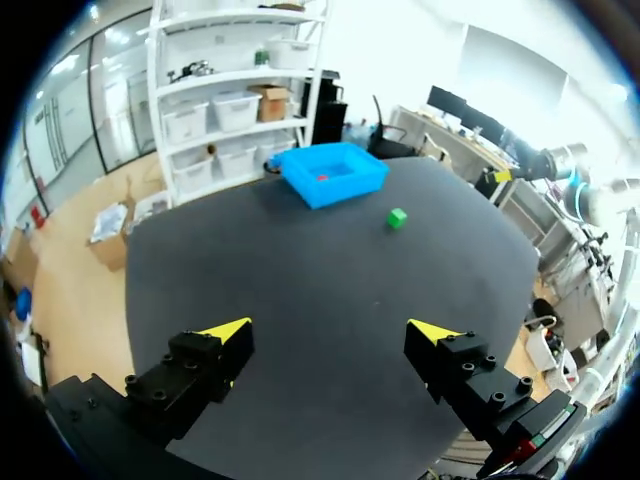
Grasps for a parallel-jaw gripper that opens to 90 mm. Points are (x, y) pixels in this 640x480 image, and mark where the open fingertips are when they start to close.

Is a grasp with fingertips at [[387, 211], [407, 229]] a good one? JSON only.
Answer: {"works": true}

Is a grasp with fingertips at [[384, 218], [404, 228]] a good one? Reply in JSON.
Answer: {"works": true}

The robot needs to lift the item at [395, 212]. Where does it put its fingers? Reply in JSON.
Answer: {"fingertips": [[384, 211], [407, 230]]}

